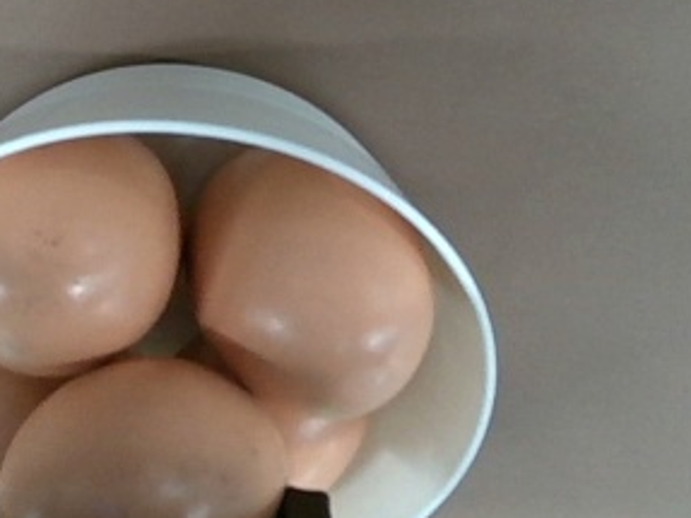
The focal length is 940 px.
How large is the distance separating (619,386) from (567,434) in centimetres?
1.9

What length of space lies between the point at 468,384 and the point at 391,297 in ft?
0.113

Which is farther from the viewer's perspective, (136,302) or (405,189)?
(405,189)

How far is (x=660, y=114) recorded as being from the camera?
19.5 centimetres

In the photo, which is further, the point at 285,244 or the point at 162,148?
the point at 162,148

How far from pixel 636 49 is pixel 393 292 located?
7.3 cm

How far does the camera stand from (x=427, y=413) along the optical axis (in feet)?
0.637

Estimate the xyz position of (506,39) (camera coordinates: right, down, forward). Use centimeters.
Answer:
(3.0, -4.2, 18.1)

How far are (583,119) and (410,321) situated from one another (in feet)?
0.212

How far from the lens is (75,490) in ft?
0.433

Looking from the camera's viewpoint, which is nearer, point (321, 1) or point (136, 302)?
point (136, 302)

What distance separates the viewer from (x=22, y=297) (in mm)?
142

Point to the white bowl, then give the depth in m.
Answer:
(412,475), 0.196 m

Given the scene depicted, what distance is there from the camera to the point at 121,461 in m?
0.134

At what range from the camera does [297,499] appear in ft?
0.499

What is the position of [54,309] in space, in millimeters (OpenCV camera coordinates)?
(-46, 8, 143)

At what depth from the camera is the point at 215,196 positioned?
0.165 m

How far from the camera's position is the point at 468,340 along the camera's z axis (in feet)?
0.576
